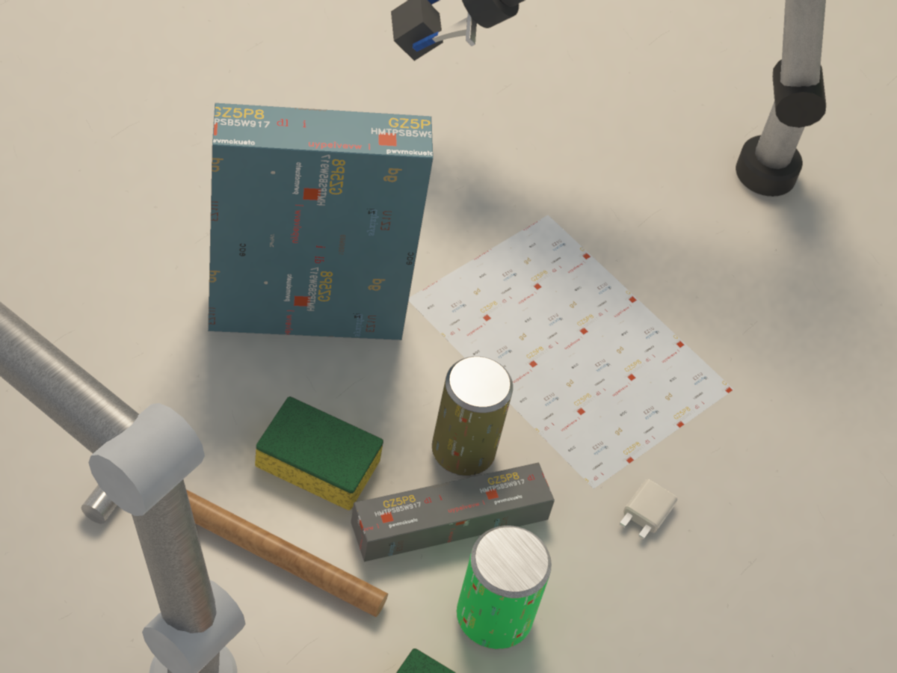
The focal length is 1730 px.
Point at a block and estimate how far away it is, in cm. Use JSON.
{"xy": [415, 25], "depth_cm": 185.2}
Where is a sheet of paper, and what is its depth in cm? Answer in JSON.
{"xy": [572, 348], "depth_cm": 185.0}
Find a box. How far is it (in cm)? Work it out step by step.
Location: (451, 511)
Edge pixels: (354, 533), (549, 488)
Apparent span = √((549 − 354)² + (533 − 488)²) = 200 px
Physical span ≈ 19.7 cm
Distance = focal length × physical span / apparent span = 1730 × 19.7 / 200 = 170.4 cm
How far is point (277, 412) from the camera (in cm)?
170.9
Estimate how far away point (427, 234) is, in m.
1.921
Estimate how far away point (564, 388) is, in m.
1.817
